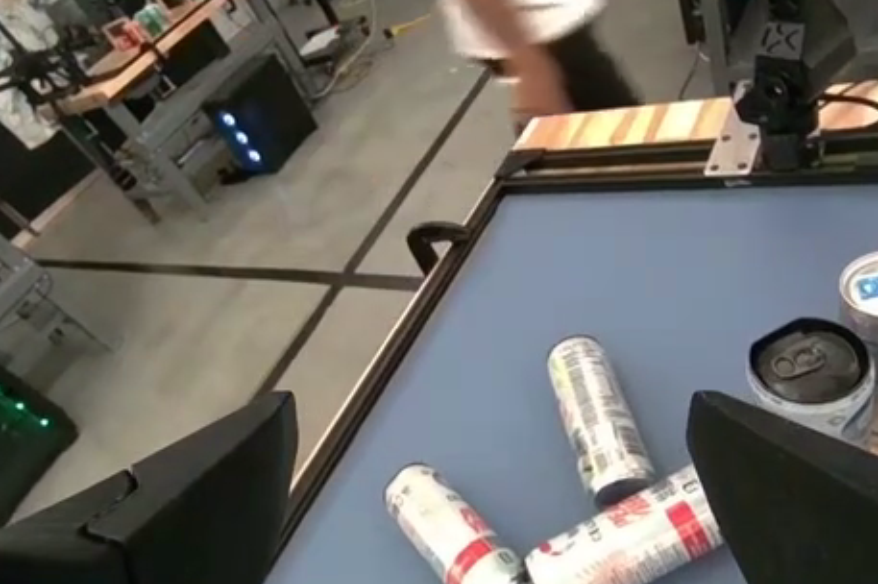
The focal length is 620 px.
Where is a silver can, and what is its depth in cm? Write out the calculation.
Pixel: (598, 421)
Endpoints: (566, 430), (627, 406)
Apparent span = sqrt((627 - 566)^2 + (430 - 406)^2) = 66 px
True span: about 5.4 cm
Distance = focal length * true span / apparent span = 620 * 5.4 / 66 = 50.7 cm
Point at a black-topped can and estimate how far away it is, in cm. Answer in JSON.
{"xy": [807, 362], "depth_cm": 30.9}
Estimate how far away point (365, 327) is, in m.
2.020
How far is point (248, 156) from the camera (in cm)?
318.1
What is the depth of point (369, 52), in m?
3.937
